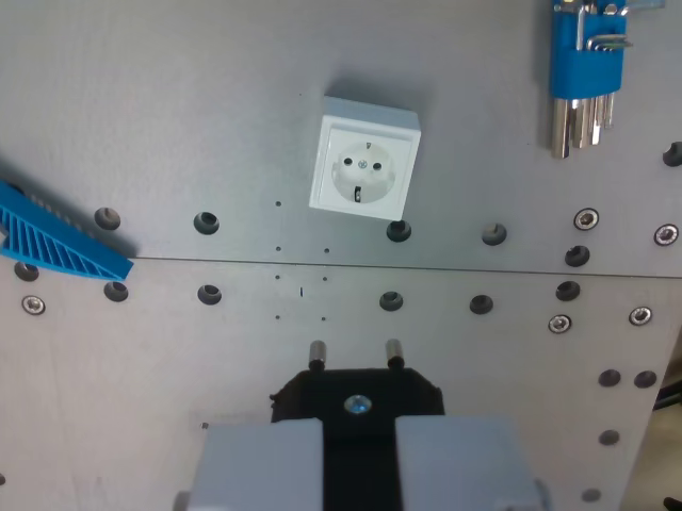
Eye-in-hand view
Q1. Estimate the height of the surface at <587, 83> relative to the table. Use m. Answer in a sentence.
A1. Its height is 0.025m.

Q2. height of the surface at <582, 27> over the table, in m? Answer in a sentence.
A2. Its height is 0.024m.

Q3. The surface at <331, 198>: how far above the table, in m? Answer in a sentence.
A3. It's 0.051m up.

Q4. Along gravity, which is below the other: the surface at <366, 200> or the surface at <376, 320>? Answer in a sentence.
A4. The surface at <376, 320> is lower.

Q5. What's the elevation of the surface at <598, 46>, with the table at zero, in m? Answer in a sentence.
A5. It's 0.025m up.

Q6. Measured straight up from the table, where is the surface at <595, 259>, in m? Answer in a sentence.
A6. Its height is 0.000m.

